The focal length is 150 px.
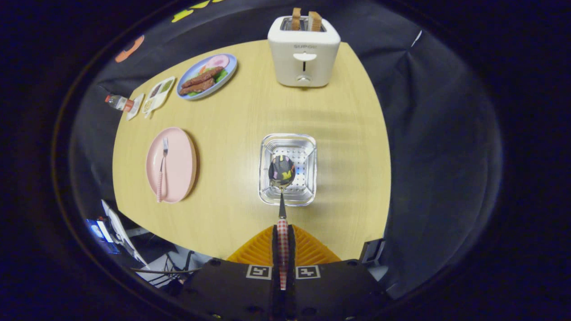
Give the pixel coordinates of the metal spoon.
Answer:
[281, 179]

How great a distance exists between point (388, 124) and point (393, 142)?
0.442ft

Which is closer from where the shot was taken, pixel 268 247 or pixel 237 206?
pixel 268 247

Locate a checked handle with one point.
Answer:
[159,189]

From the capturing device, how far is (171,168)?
29.4 cm

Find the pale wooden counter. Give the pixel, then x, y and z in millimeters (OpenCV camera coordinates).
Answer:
[248, 134], at (-78, -64, 298)

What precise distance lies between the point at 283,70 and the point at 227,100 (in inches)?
6.35

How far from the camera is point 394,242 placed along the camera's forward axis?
0.38 m

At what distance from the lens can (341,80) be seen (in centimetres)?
29.8

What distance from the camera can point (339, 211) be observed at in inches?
10.08

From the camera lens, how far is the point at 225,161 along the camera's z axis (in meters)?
0.29

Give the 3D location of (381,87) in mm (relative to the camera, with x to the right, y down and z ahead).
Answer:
(583, -520, 628)

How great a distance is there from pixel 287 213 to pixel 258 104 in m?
0.27

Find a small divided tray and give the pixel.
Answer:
[158, 94]

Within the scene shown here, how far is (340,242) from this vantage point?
0.24m

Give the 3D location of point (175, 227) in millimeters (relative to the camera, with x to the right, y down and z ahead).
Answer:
(-307, 209, 269)

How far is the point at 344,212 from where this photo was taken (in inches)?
10.03

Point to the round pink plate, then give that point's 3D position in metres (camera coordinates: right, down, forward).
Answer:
(178,165), at (-0.268, 0.013, 0.293)

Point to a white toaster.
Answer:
(304, 55)

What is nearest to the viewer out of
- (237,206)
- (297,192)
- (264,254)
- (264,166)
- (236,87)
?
(264,254)

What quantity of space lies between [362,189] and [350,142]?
116 millimetres

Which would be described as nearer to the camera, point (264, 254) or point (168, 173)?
point (264, 254)

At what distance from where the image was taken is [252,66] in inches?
12.60
